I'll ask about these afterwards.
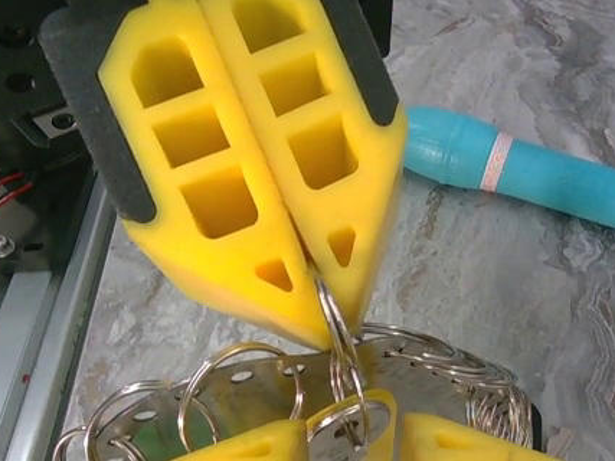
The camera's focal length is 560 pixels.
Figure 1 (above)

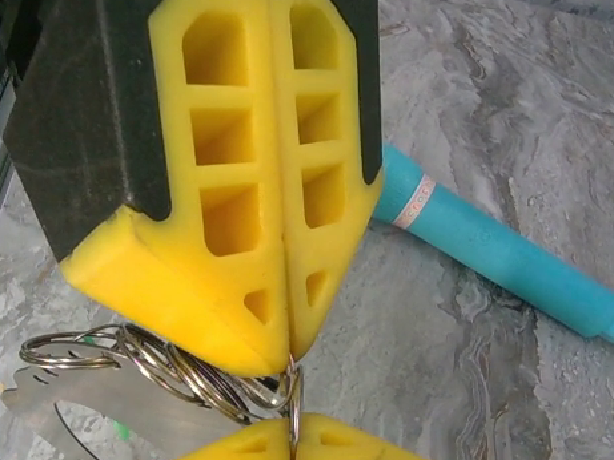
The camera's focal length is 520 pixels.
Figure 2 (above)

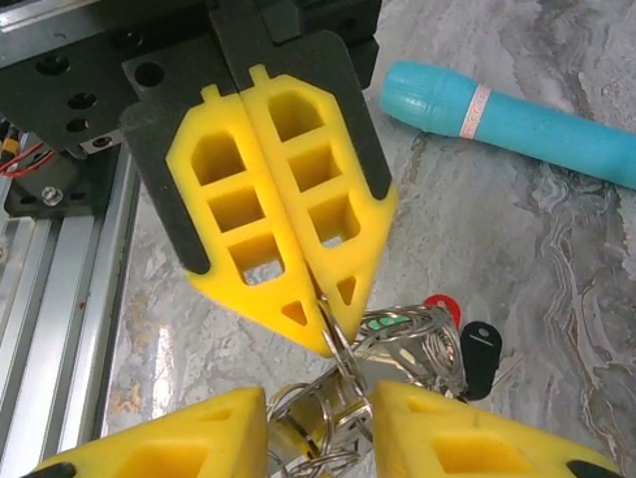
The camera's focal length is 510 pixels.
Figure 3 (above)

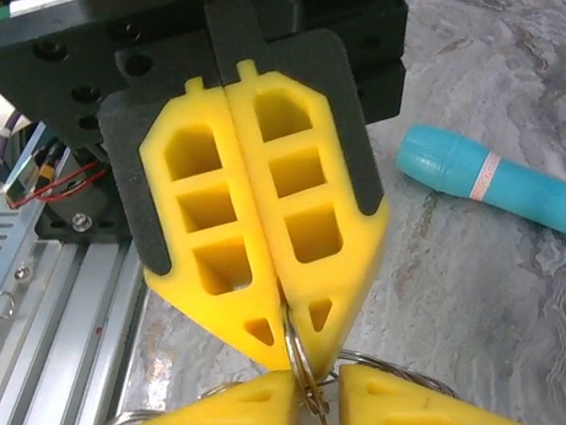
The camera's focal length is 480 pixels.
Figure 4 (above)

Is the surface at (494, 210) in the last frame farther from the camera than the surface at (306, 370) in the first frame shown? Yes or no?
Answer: Yes
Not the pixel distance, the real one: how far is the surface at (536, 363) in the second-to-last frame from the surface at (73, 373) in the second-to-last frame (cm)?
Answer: Approximately 25.7 cm
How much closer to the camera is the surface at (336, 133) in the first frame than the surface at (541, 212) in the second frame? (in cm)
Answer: 29.3 cm
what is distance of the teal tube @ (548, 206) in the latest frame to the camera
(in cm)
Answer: Approximately 31.7 cm
